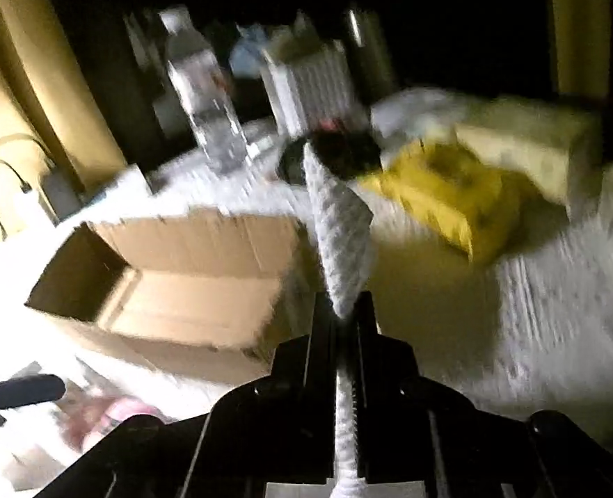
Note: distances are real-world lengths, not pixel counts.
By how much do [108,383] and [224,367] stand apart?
0.111m

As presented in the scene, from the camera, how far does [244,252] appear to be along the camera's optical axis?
1.230 feet

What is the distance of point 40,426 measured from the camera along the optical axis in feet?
0.879

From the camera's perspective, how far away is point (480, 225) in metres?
0.320

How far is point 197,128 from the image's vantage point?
0.514 m

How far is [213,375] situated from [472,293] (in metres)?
0.207

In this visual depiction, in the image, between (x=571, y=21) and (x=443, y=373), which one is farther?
(x=571, y=21)

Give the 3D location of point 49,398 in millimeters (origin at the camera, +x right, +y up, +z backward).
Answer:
(-157, -97, -218)

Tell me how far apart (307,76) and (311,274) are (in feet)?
0.944

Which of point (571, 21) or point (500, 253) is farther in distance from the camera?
point (571, 21)

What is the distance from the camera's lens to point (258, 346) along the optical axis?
0.840 ft

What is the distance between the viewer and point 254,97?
690 mm

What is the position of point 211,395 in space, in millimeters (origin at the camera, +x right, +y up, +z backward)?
(-73, -113, -310)

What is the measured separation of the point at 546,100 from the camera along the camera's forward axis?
0.668 meters

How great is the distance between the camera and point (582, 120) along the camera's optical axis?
319 millimetres

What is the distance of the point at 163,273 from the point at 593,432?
400 millimetres

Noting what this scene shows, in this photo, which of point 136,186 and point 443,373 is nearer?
point 443,373
